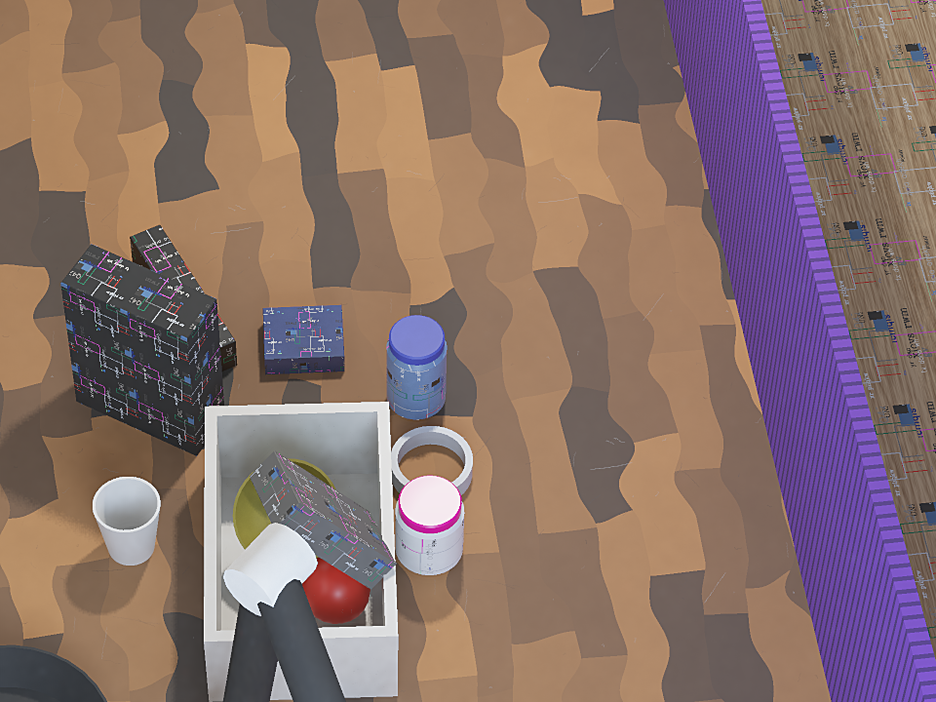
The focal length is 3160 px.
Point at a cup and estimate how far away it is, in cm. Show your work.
Pixel: (128, 519)
Opposite edges: (126, 477), (126, 565)
Apparent size = 565 - 477 = 88 px
True size ≈ 9.6 cm
Distance from the camera = focal length · true size / apparent size = 3160 · 9.6 / 88 = 344.7 cm
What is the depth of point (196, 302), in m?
3.40
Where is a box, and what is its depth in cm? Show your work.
Pixel: (142, 347)
Opposite edges: (64, 313), (222, 384)
Apparent size = √((222 - 64)² + (384 - 313)²) = 173 px
True size ≈ 19.4 cm
Distance from the camera = focal length · true size / apparent size = 3160 · 19.4 / 173 = 354.4 cm
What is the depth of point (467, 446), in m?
3.53
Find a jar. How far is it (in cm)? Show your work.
Pixel: (429, 526)
Opposite edges: (428, 574), (431, 476)
Apparent size = √((431 - 428)² + (574 - 476)²) = 98 px
True size ≈ 11.1 cm
Distance from the camera = focal length · true size / apparent size = 3160 · 11.1 / 98 = 357.9 cm
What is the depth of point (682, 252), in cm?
373.5
